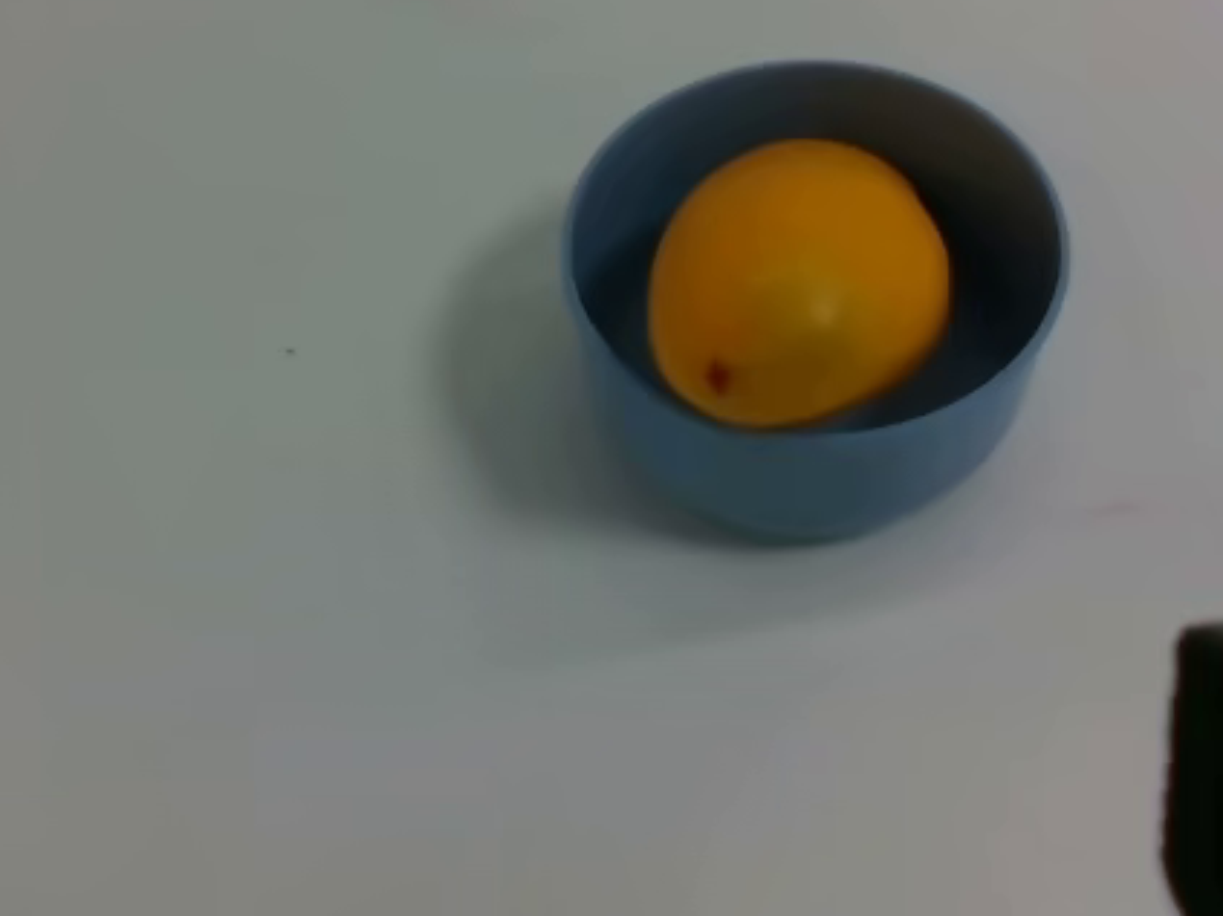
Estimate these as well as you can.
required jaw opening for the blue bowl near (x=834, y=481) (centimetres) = 11.4
